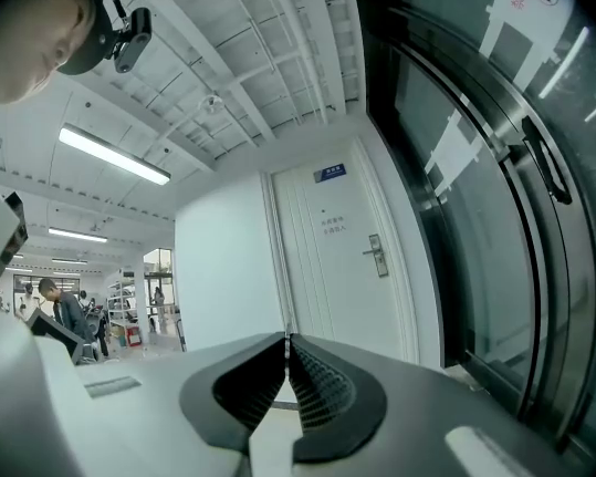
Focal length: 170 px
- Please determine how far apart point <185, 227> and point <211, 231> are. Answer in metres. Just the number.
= 0.56
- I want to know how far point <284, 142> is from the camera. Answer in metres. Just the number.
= 1.68
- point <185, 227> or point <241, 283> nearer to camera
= point <241, 283>
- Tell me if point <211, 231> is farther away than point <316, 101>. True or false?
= true
